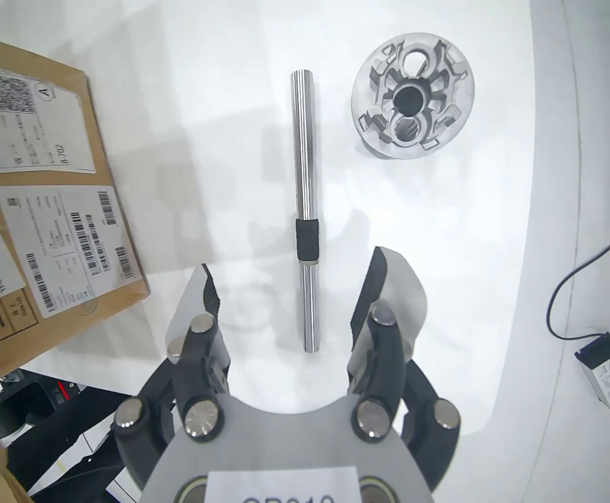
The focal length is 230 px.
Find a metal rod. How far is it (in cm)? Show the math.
Location: (306, 189)
Edges: (301, 70), (311, 353)
Apparent size = sqrt((311 - 301)^2 + (353 - 70)^2) = 283 px
Real size ≈ 22.7 cm
Depth = focal length * real size / apparent size = 230 * 22.7 / 283 = 18.4 cm
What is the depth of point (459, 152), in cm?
15.9
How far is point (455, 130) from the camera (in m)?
0.111
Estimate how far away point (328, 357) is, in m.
0.234
